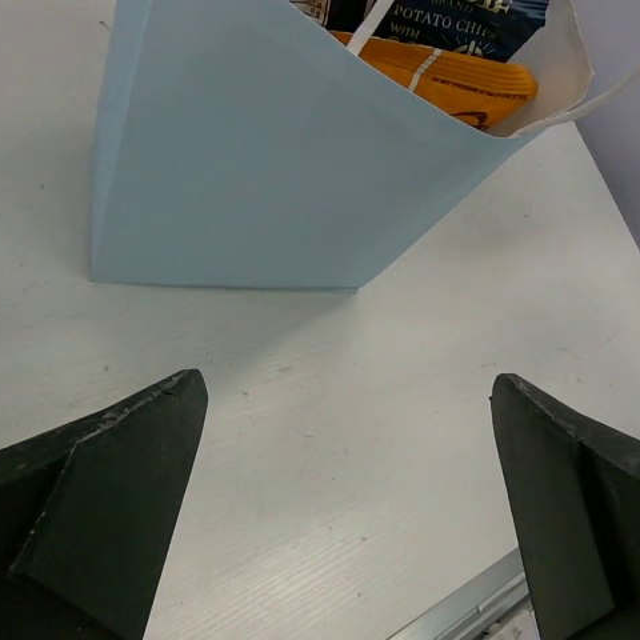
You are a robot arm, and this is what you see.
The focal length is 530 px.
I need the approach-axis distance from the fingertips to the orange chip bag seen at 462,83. 14.8cm from the fingertips.
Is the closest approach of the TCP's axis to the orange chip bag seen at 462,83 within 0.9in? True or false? False
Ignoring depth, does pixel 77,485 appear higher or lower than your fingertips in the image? Pixel 77,485 is lower in the image.
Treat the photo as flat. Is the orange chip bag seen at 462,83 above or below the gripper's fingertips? In the photo, the orange chip bag seen at 462,83 is above the gripper's fingertips.
